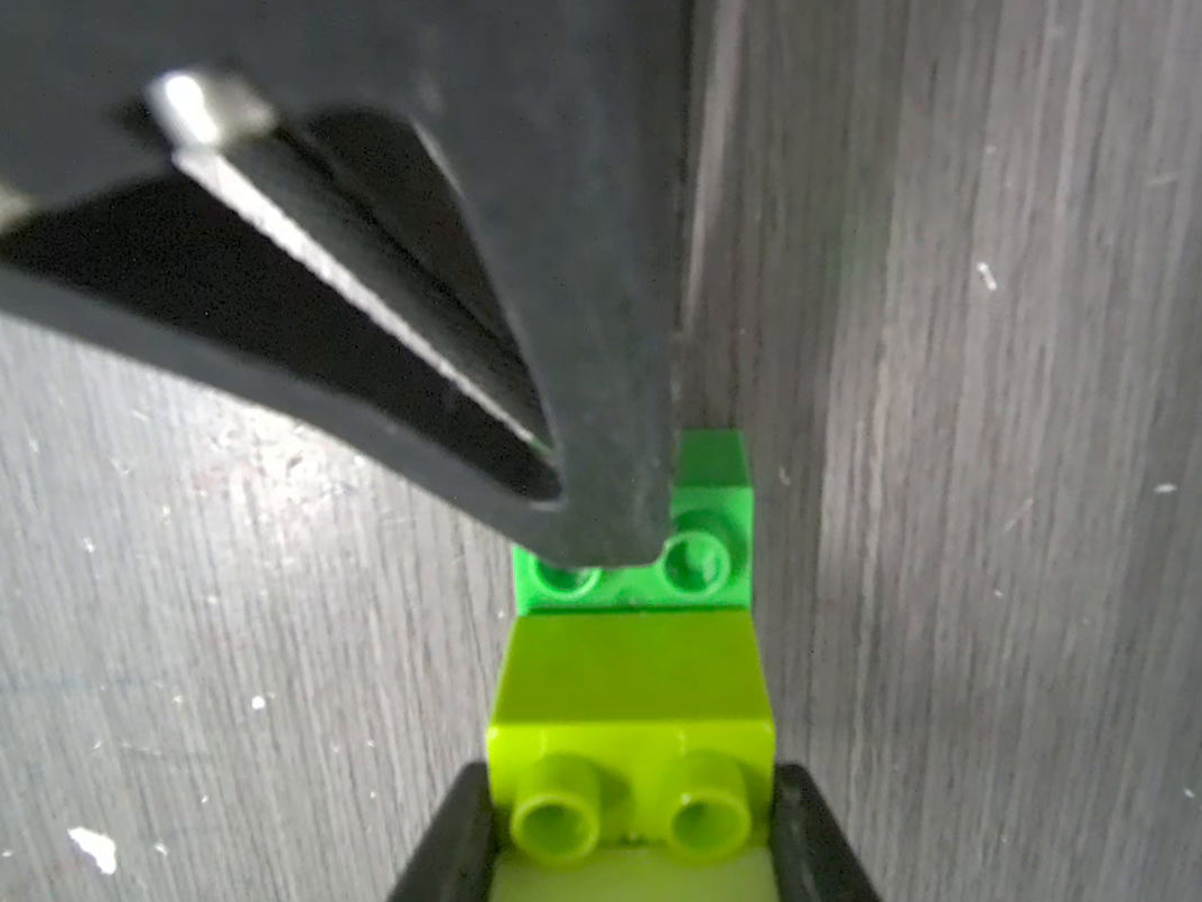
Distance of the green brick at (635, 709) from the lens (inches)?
around 3.4 inches
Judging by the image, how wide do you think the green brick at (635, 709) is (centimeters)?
around 3.2 centimeters
